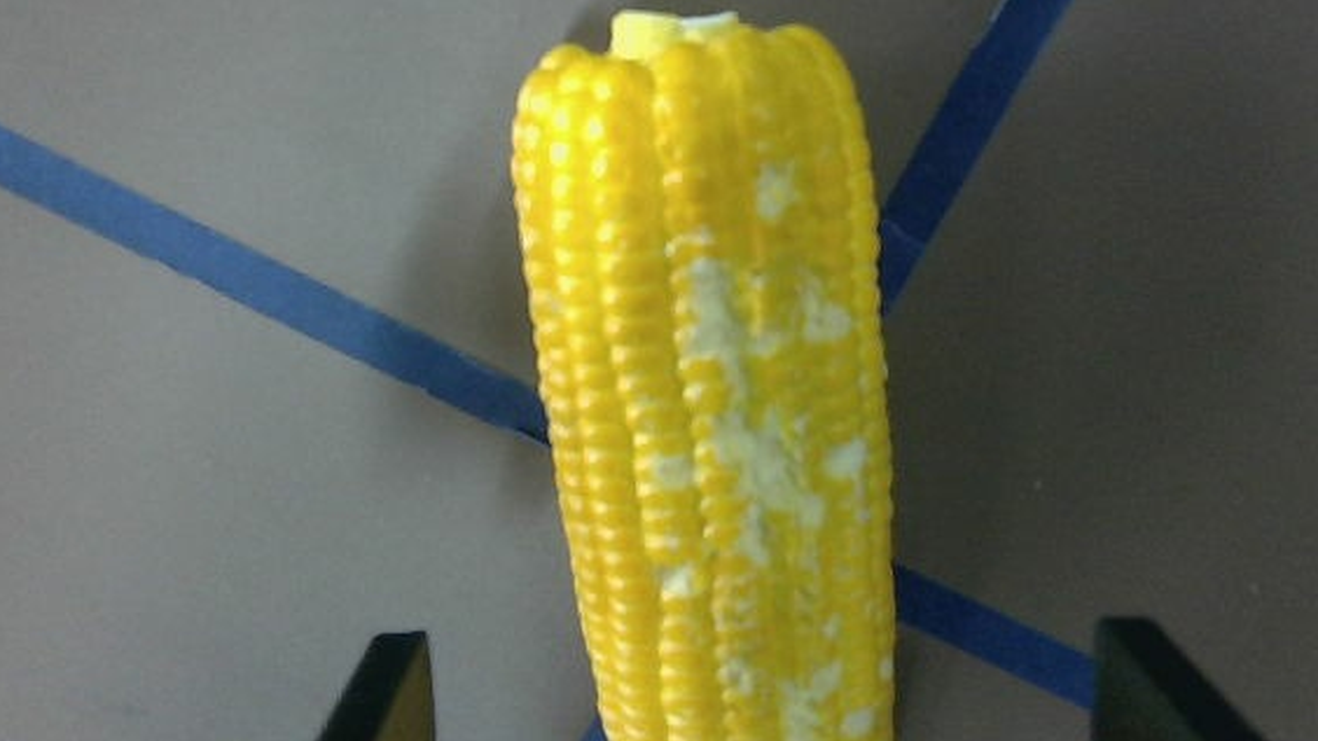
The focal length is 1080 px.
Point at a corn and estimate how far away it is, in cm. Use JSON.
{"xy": [692, 164], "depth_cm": 13.3}
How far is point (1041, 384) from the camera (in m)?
0.188
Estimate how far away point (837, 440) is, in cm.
14.6
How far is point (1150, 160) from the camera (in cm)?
17.9
